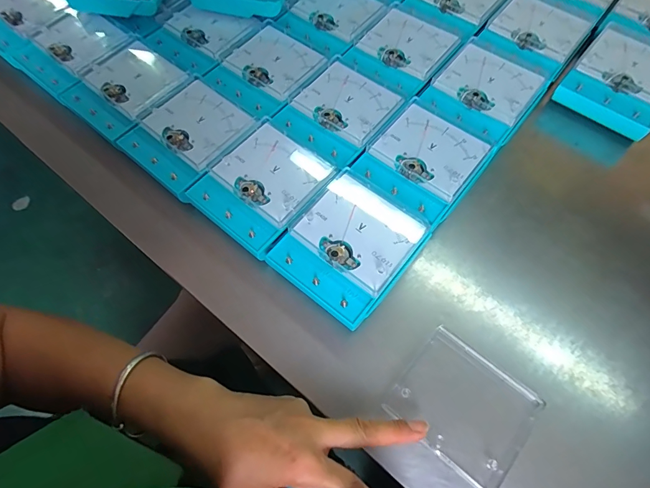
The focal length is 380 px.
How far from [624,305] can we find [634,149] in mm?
186

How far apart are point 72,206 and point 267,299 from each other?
1155 mm

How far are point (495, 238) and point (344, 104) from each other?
204 mm

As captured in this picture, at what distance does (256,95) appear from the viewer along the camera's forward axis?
41.0 centimetres

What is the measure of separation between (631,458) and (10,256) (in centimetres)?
156.9

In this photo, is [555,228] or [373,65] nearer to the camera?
[555,228]

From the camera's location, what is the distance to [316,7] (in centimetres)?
46.0

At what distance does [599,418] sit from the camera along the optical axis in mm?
297

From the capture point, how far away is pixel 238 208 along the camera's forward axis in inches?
13.86

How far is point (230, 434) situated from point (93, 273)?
3.834ft

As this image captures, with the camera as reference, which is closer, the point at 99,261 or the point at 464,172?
the point at 464,172

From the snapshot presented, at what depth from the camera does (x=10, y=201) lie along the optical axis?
1.305m

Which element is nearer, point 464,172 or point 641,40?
point 464,172

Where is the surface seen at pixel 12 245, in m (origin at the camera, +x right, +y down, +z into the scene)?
(-1.018, 0.005, 1.234)

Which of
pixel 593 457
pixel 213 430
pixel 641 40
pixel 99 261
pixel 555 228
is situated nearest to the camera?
pixel 213 430

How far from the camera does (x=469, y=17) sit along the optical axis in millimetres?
450

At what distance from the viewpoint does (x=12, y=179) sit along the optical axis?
4.466ft

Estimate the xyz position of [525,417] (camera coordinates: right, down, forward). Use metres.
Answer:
(0.156, 0.134, 0.294)

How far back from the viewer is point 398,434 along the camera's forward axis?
0.277 m

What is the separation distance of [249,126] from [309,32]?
15.9 cm

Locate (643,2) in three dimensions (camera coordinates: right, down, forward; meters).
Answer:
(0.371, -0.281, 0.441)

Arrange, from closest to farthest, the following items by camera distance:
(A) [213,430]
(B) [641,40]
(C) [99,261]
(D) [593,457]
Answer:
(A) [213,430] < (D) [593,457] < (B) [641,40] < (C) [99,261]

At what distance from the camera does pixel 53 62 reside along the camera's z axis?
436 millimetres
